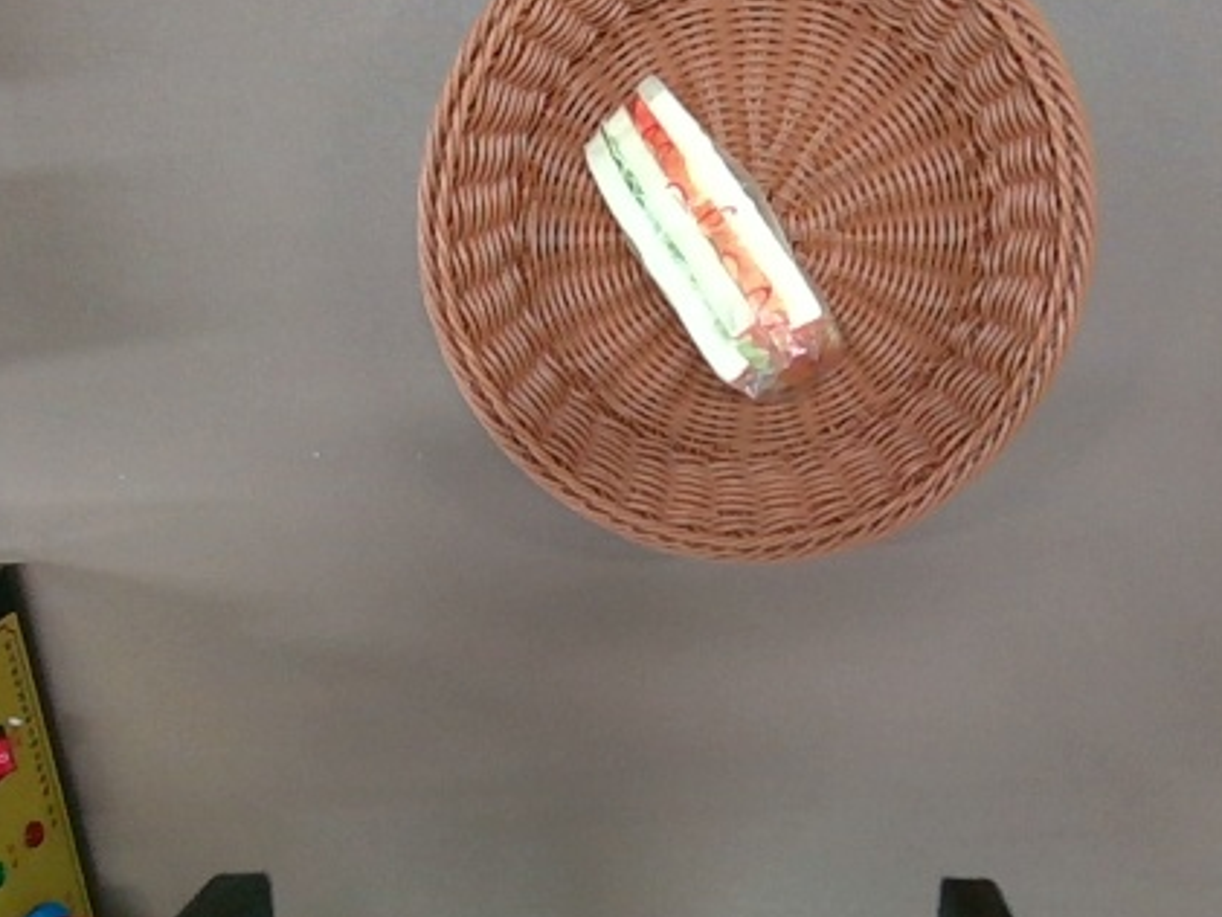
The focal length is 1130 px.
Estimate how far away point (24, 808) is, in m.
0.593
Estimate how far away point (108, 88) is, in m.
0.523
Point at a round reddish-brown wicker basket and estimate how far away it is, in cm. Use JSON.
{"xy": [854, 53], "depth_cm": 50.2}
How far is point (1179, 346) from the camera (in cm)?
55.4
